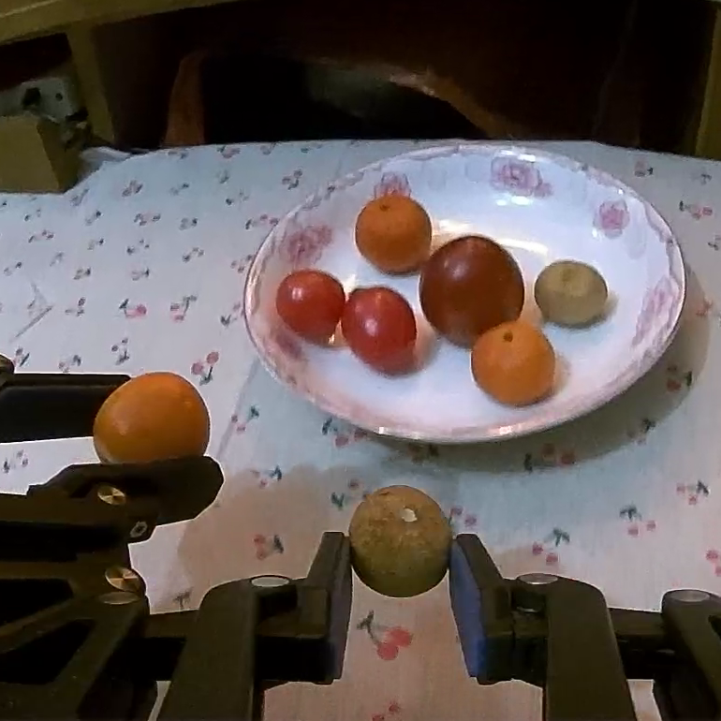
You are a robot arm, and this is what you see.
[request] If the camera were centred on the small orange located at x=154, y=418 and should pan to centre the dark red round fruit located at x=310, y=300, which pan direction would be an error, left or right? Answer in JSON.
[reply] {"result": "left"}
[request] Which way should the white floral plate located at x=544, y=206 slide to get closer to the centre of the photo, left or right? Answer in JSON.
[reply] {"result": "left"}
[request] A robot ignoring depth compares the image sizes of the small orange located at x=154, y=418 and the dark red round fruit located at x=310, y=300. Would it overestimate or underestimate the true size of the dark red round fruit located at x=310, y=300 relative to the small orange located at x=154, y=418? Answer in JSON.
[reply] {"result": "underestimate"}
[request] If the camera moved only as far as the small orange located at x=154, y=418 is away, would it still fall short of the dark red round fruit located at x=310, y=300? Answer in JSON.
[reply] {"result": "yes"}
[request] If you tore the picture into two strips with a vertical tear separating the small orange located at x=154, y=418 from the dark red round fruit located at x=310, y=300, which strip would the dark red round fruit located at x=310, y=300 be on, the left or right strip? Answer in JSON.
[reply] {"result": "right"}
